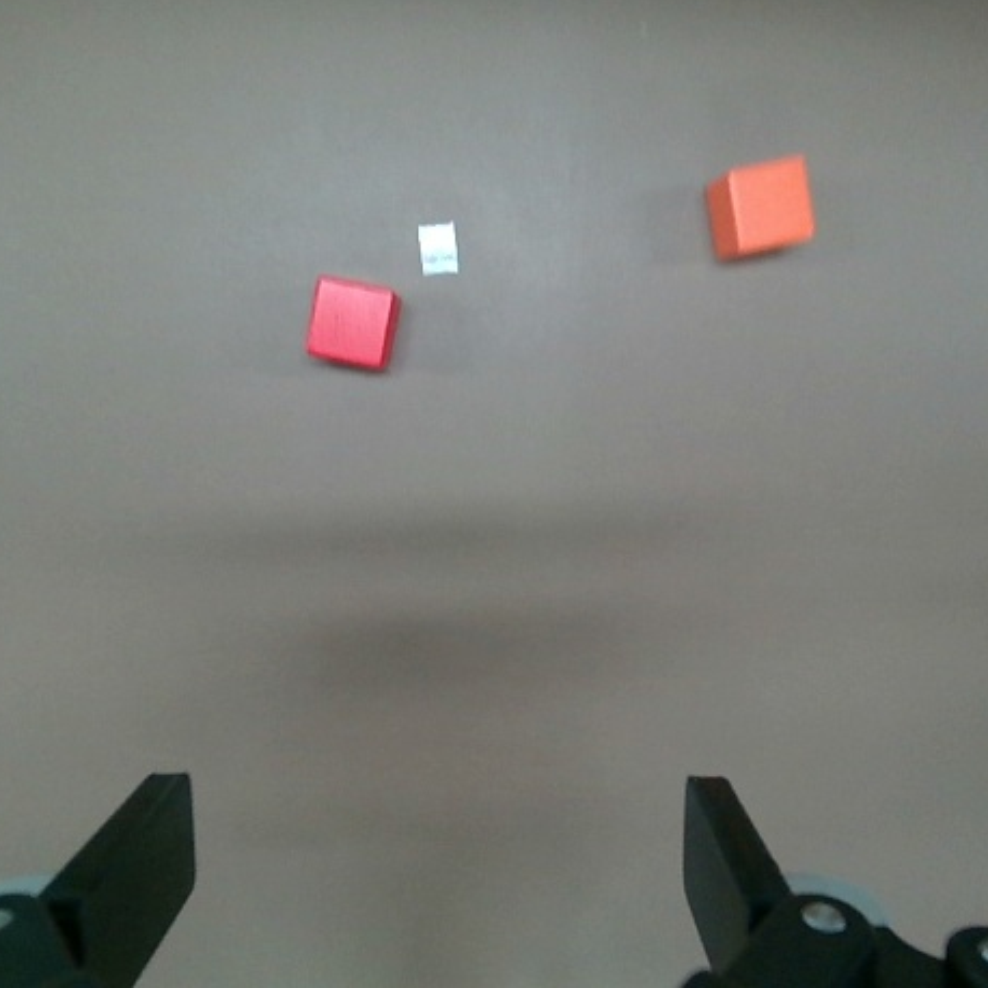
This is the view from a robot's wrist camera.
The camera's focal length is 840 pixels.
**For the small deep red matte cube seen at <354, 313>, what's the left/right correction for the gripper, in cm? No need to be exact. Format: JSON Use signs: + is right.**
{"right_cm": -8}

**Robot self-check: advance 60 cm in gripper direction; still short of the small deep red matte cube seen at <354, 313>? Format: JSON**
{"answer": false}

